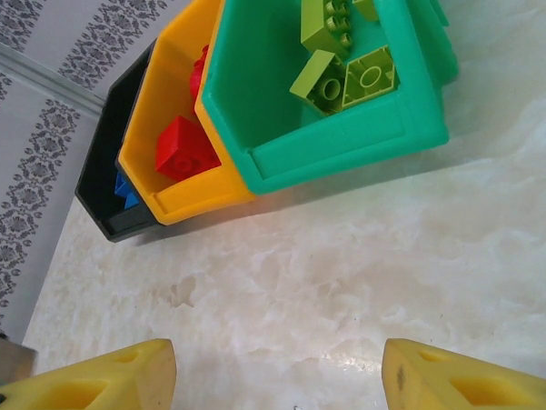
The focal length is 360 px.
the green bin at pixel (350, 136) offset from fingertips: right by 4 cm, then up by 3 cm, then forward by 11 cm
